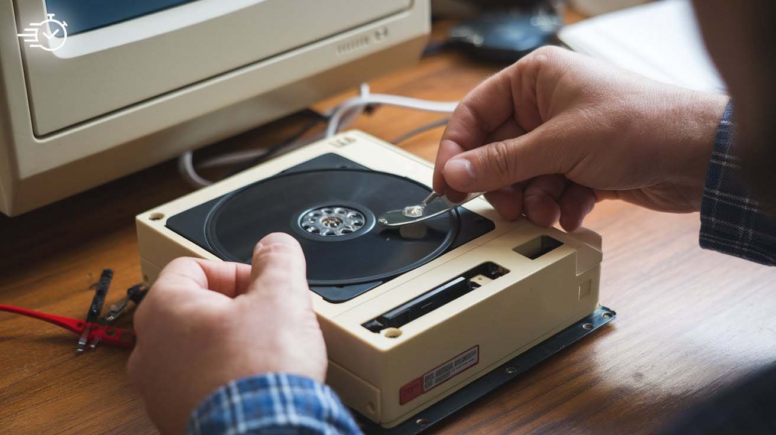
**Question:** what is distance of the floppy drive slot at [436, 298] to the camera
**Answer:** around 56.2 cm

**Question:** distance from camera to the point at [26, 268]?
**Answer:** around 66.1 cm

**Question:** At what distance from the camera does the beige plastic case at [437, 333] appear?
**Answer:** around 53.7 cm

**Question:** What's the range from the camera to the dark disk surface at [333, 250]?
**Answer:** around 58.9 cm

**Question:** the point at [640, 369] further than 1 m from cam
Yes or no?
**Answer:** no

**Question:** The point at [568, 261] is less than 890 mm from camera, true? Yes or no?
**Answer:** yes

